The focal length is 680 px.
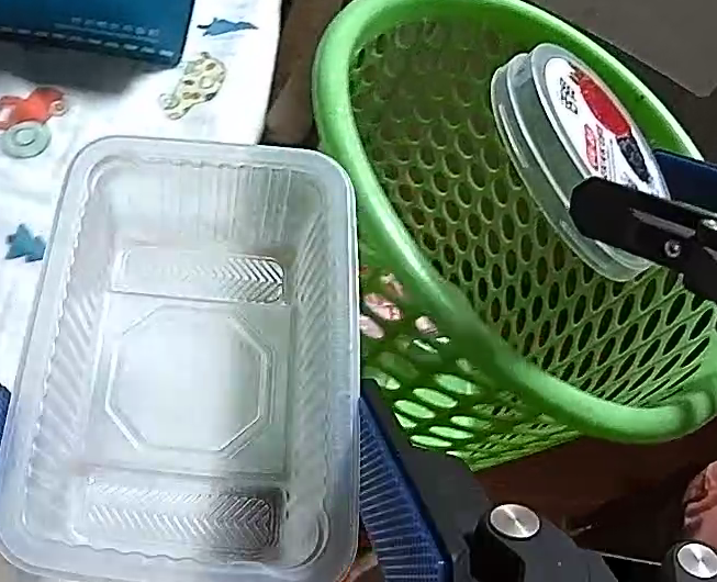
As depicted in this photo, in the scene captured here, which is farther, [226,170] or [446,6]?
[446,6]

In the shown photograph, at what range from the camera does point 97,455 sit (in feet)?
0.411

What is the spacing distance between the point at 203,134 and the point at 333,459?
20.8 centimetres

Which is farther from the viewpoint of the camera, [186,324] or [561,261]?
[561,261]

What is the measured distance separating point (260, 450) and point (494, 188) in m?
0.378

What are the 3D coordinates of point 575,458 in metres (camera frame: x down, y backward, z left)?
(0.243, -0.938, -0.327)

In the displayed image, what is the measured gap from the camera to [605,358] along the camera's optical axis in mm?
419

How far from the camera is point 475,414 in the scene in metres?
0.265

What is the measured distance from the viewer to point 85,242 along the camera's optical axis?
13.0 centimetres

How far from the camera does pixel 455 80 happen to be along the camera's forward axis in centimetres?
41.0

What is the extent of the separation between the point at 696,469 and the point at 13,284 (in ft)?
2.816

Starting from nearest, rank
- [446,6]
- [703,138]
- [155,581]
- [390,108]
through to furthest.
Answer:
[155,581], [446,6], [390,108], [703,138]

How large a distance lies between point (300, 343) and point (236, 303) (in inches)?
0.66

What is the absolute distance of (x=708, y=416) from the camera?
26.7cm

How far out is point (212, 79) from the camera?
309mm

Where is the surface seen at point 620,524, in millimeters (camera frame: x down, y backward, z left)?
(329, -878, -390)

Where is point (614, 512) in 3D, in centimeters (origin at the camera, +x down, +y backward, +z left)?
(31.8, -90.1, -38.6)

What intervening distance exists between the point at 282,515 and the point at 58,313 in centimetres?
5.9

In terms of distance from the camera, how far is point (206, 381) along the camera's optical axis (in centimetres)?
13.8

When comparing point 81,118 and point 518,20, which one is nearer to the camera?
point 81,118

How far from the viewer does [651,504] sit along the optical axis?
0.847m

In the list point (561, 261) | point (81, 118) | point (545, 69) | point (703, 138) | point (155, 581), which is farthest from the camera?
point (703, 138)

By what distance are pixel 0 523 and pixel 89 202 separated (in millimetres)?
67
